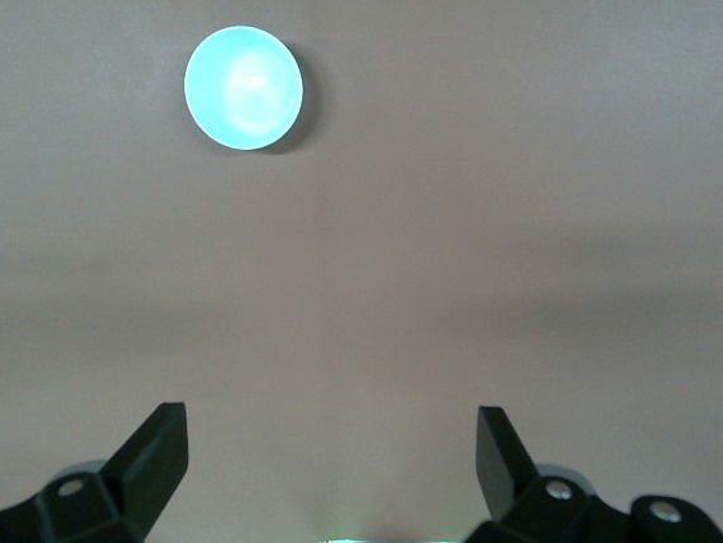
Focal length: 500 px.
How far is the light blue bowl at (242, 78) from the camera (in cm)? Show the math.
True span ≈ 12.1 cm
Edge pixels: (243, 26), (243, 149)
Span in the image = 149 - 26 = 123 px
Distance = focal length * true span / span in the image = 500 * 12.1 / 123 = 49.2 cm
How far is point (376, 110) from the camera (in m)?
0.540
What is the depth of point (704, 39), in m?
0.514
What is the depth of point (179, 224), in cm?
57.3
